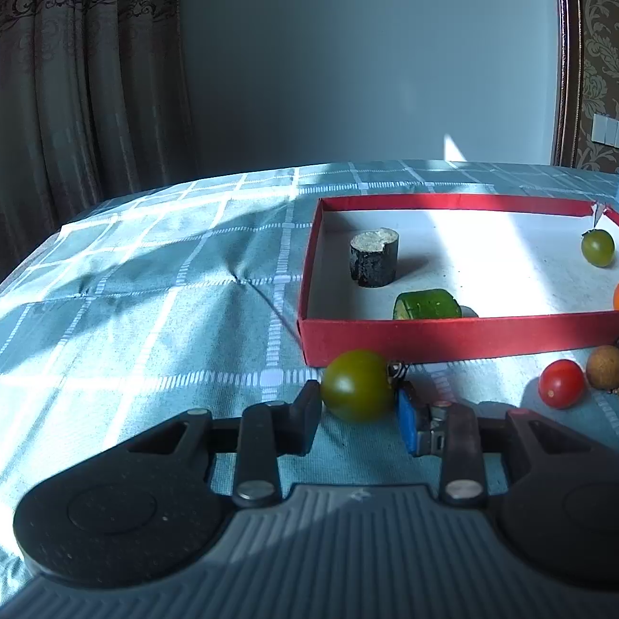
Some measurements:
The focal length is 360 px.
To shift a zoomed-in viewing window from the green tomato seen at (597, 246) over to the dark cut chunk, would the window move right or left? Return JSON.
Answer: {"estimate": "left"}
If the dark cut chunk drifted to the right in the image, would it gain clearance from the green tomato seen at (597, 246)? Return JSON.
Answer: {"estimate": "no"}
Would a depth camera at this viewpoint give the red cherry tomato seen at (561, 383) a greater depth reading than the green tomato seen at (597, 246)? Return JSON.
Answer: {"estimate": "no"}
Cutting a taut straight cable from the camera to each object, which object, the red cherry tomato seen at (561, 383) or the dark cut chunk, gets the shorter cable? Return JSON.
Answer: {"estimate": "the red cherry tomato"}
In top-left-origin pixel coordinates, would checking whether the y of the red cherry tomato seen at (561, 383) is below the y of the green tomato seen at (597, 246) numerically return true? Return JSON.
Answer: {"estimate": "no"}
